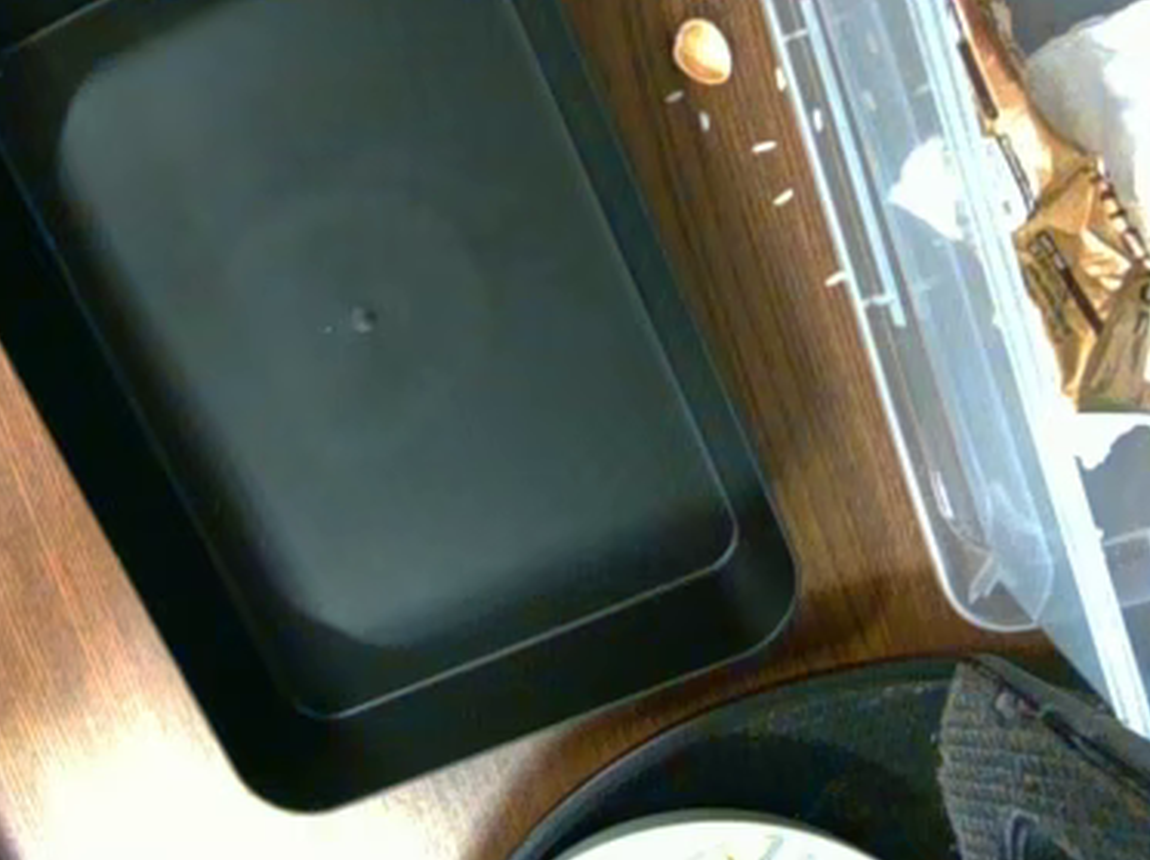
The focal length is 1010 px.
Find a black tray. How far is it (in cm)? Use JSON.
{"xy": [238, 109], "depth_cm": 31.3}
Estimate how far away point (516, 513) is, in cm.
33.5
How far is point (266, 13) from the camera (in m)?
0.307
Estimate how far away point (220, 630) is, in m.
0.338
